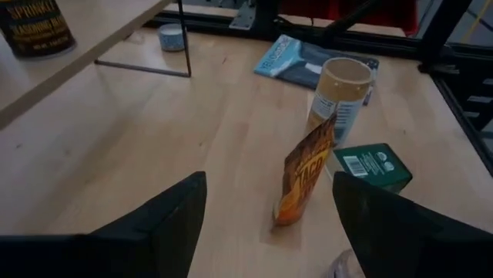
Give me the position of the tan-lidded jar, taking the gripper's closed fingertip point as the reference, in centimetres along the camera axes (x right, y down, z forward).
(9.4, -7.5, 17.0)
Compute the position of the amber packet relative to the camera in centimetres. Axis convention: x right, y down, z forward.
(5.0, 2.8, 21.8)
